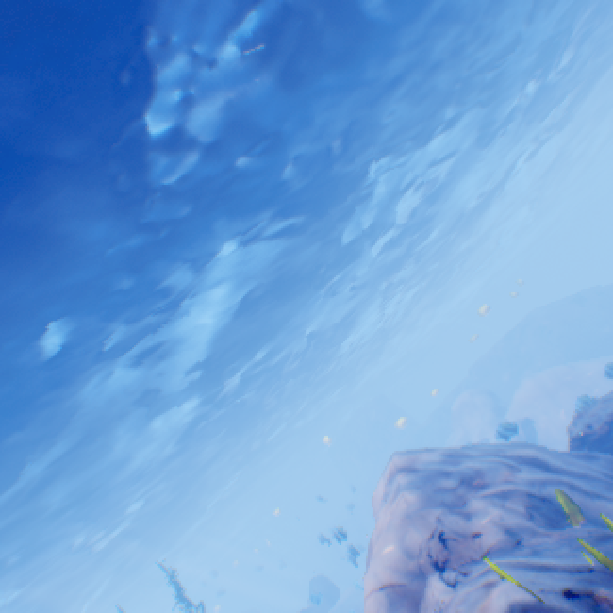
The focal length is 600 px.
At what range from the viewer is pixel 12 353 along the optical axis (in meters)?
13.1

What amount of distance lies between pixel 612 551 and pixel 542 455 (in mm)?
3969

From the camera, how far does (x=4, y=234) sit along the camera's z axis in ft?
34.1

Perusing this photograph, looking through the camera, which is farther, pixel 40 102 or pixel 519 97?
pixel 519 97

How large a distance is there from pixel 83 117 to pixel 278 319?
15045 millimetres

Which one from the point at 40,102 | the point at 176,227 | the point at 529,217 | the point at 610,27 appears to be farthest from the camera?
the point at 529,217

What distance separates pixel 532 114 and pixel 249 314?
57.5 ft

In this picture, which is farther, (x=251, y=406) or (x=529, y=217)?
(x=529, y=217)

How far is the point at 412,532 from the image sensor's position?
7.88m

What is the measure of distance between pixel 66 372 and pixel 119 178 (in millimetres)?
6201

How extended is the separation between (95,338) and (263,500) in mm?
57057

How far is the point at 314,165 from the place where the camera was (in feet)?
53.9

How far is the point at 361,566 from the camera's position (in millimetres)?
61755

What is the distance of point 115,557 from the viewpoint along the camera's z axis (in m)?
35.2

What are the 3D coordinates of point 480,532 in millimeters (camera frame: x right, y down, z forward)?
(2201, 2845, 7504)

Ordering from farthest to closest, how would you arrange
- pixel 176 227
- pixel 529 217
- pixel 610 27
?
pixel 529 217, pixel 610 27, pixel 176 227

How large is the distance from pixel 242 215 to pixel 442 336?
6433 cm

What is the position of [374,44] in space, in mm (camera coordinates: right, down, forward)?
(1626, -6141, 14064)

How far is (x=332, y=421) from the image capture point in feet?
199

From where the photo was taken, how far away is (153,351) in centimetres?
1806

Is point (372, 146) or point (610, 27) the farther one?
point (610, 27)

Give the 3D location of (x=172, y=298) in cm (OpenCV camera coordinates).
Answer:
(-355, -21, 1641)

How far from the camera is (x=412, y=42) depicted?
15.2 meters
